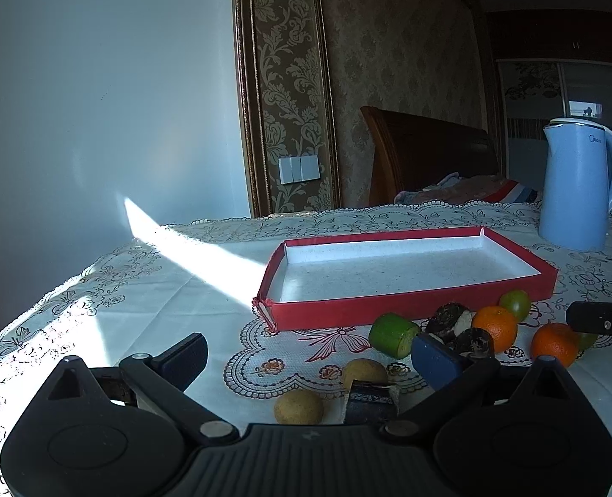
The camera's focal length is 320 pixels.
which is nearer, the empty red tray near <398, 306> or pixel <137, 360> pixel <137, 360>
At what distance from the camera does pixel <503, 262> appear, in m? 0.378
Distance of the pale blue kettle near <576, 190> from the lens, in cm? 38.5
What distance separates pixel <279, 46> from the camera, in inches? 36.9
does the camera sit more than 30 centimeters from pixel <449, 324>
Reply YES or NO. NO.
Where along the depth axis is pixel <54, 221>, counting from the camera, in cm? 67.2
